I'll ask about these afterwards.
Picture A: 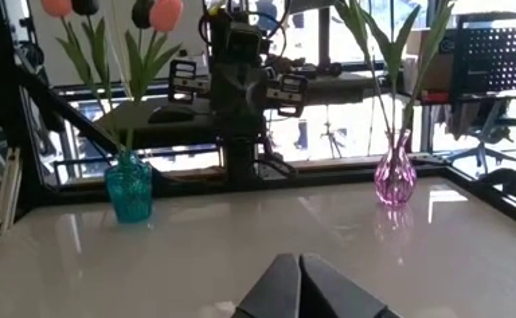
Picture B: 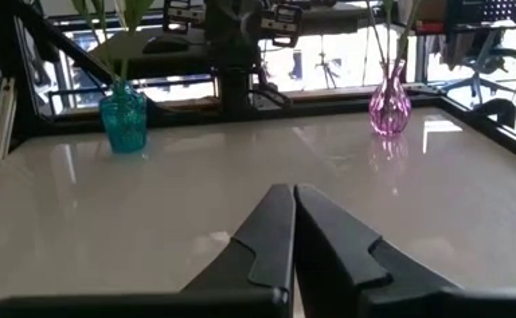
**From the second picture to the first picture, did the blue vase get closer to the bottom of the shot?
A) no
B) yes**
B

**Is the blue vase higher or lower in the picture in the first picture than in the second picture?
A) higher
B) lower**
B

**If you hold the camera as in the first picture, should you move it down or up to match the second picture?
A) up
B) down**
B

